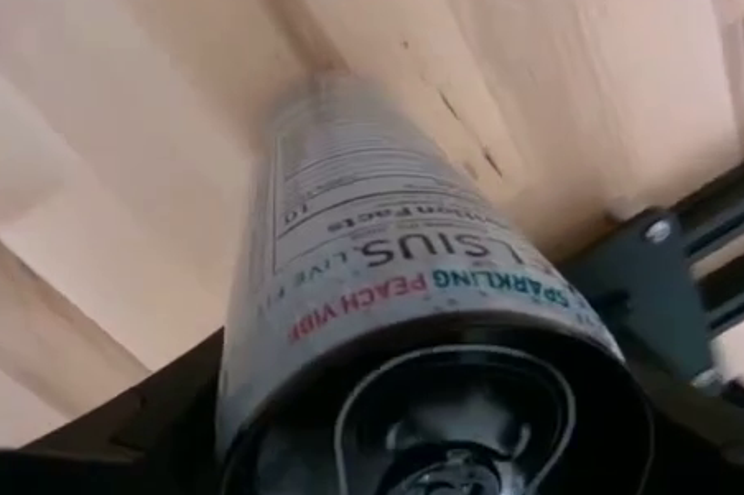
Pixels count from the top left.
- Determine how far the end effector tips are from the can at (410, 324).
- The separation between the fingertips and the can at (410, 324) measures 5.1cm.
